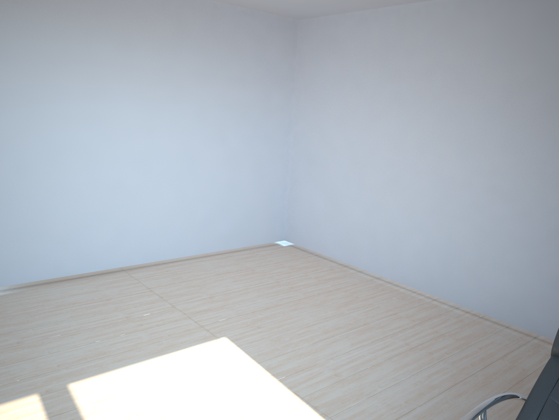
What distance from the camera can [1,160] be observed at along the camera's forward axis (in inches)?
170

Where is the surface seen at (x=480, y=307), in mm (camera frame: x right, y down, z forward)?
(1904, 920, 4596)

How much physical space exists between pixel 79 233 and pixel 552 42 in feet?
15.2

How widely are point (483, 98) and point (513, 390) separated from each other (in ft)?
8.19

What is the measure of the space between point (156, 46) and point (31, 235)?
2.26 metres

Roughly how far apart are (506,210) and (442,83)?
1358mm

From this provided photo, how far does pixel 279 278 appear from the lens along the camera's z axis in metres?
5.33

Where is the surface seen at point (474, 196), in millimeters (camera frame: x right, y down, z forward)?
(1832, -126, 4545)

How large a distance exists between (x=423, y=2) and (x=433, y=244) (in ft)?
7.90

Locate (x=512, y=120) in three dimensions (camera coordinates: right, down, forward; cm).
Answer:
(203, -78, 422)

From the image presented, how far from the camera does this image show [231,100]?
5739 millimetres

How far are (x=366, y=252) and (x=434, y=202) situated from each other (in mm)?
1097

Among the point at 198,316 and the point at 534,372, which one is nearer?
the point at 534,372

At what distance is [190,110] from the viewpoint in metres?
5.42

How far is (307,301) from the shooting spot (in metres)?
4.74

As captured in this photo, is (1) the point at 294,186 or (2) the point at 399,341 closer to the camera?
(2) the point at 399,341

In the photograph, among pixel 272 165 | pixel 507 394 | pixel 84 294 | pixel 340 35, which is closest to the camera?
pixel 507 394

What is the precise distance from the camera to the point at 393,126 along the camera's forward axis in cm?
518

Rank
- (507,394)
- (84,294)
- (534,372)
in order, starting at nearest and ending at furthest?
1. (507,394)
2. (534,372)
3. (84,294)

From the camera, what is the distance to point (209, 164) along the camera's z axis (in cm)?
571

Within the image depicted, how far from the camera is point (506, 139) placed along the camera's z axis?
427cm

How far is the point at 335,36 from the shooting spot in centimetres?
570

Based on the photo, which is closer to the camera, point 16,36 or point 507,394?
point 507,394
